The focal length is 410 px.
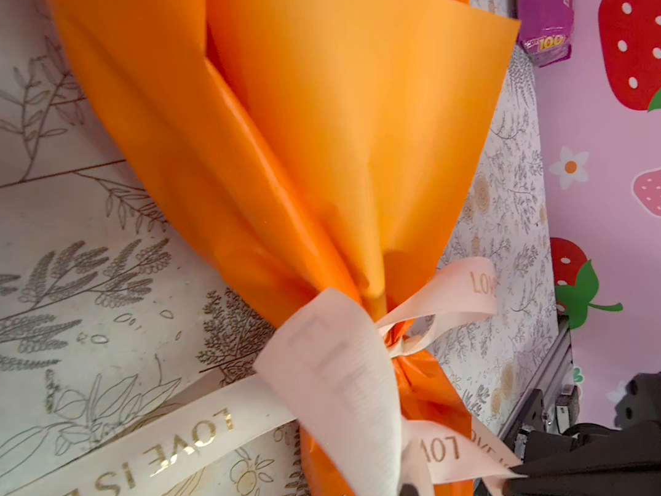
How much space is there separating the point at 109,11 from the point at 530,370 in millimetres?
551

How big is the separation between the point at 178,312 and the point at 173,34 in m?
0.111

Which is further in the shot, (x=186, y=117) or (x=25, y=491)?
(x=25, y=491)

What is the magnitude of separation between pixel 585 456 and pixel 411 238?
0.452 feet

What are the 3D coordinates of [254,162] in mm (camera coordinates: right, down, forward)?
(-20, -22, 121)

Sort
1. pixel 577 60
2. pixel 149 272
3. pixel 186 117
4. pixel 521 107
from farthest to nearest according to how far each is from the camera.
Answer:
1. pixel 577 60
2. pixel 521 107
3. pixel 149 272
4. pixel 186 117

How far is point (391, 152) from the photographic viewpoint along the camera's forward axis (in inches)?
5.77

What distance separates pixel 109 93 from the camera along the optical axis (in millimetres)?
135

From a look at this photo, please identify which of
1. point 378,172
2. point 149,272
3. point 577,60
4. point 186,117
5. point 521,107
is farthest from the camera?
point 577,60

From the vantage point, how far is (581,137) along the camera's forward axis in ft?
1.974

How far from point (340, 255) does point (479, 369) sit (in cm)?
30.3

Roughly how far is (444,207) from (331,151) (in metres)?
0.057

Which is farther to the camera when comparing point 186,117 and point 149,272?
point 149,272

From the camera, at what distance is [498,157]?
458 mm

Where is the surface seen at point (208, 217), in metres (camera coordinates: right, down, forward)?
(-0.043, -0.010, 0.159)

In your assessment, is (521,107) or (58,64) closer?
(58,64)

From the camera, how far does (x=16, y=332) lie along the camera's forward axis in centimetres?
14.8

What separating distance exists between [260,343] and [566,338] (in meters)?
0.622

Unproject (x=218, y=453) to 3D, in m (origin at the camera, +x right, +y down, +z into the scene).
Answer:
(-0.048, 0.085, 0.187)

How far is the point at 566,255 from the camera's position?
2.132ft

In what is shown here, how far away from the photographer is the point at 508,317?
45.8cm

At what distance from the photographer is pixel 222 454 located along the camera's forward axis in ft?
0.620

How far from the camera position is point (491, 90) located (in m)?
0.156
